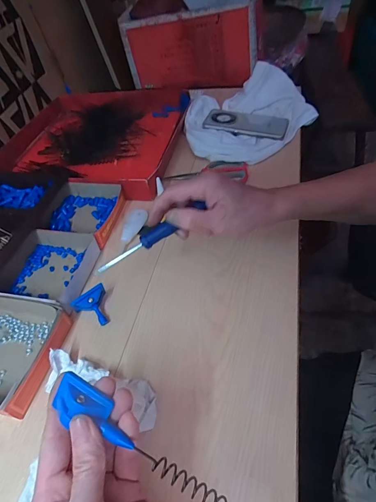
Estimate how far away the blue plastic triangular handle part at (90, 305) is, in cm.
39.1
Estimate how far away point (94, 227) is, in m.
0.483
